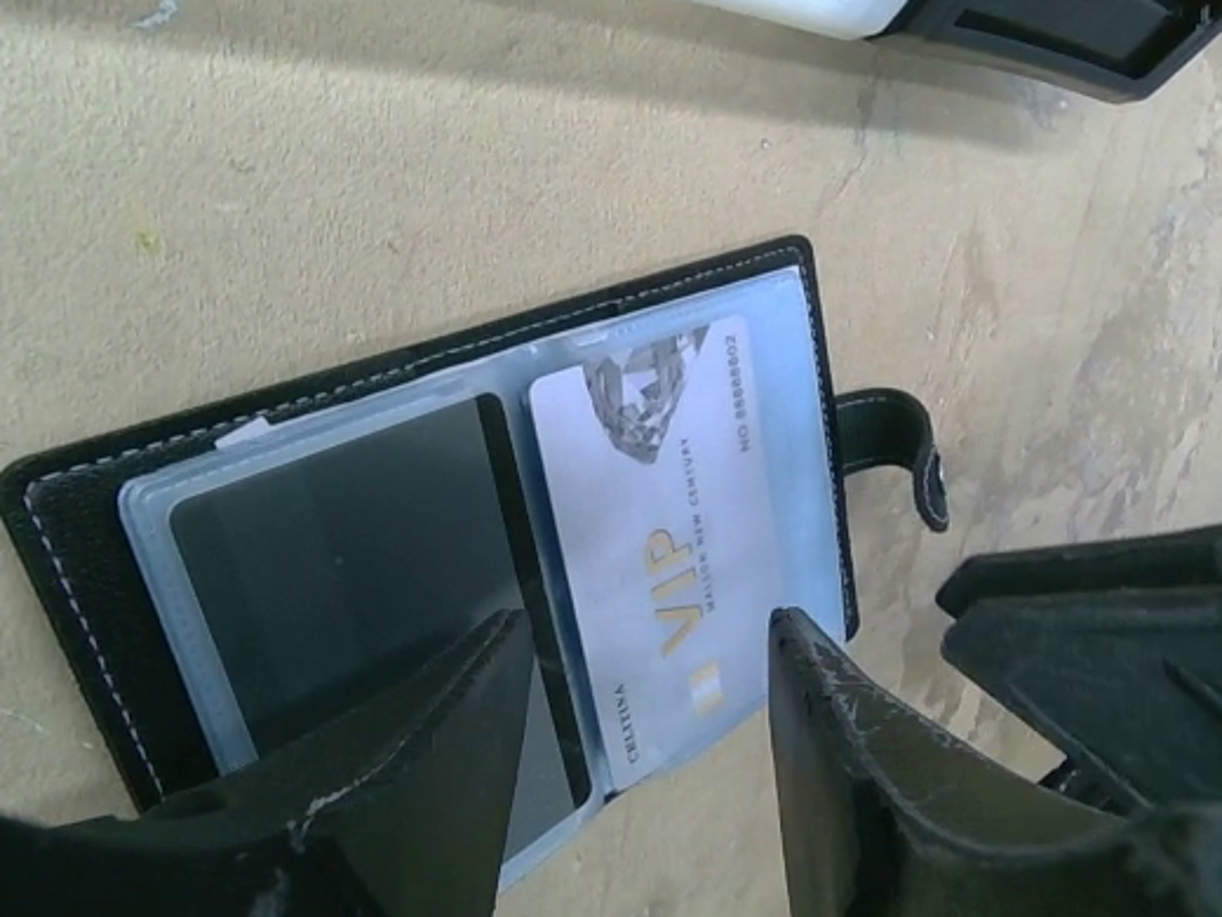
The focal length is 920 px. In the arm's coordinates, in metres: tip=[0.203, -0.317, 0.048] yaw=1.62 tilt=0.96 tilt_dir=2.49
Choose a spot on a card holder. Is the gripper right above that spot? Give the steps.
Card holder: at (57, 497)
Where the gripper would land: (554, 595)
Error right in the image ≈ -0.074 m
Error up in the image ≈ 0.027 m
Image right, in the arm's axes = (cos(yaw), sin(yaw)) = (cos(1.62), sin(1.62)) = (-0.049, 0.999)
Image up, in the arm's axes = (-sin(yaw), cos(yaw)) = (-0.999, -0.049)
Move = error right * image right + error up * image up = -0.074 * (-0.049, 0.999) + 0.027 * (-0.999, -0.049) = (-0.023, -0.075) m
Goal = tip + move = (0.203, -0.317) + (-0.023, -0.075) = (0.180, -0.392) m
Length of the move = sqrt((-0.023)^2 + (-0.075)^2) = 0.078 m
Lined up (within 0.02 m)? 0.078 >= 0.02, so no
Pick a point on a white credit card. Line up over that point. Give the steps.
White credit card: at (652, 438)
Where the gripper would land: (554, 595)
Error right in the image ≈ 0.022 m
Error up in the image ≈ 0.027 m
Image right, in the arm's axes = (cos(yaw), sin(yaw)) = (cos(1.62), sin(1.62)) = (-0.049, 0.999)
Image up, in the arm's axes = (-sin(yaw), cos(yaw)) = (-0.999, -0.049)
Move = error right * image right + error up * image up = 0.022 * (-0.049, 0.999) + 0.027 * (-0.999, -0.049) = (-0.028, 0.021) m
Goal = tip + move = (0.203, -0.317) + (-0.028, 0.021) = (0.175, -0.296) m
Length of the move = sqrt((-0.028)^2 + 0.021^2) = 0.035 m
Lined up already (within 0.02 m)? 0.035 >= 0.02, so no
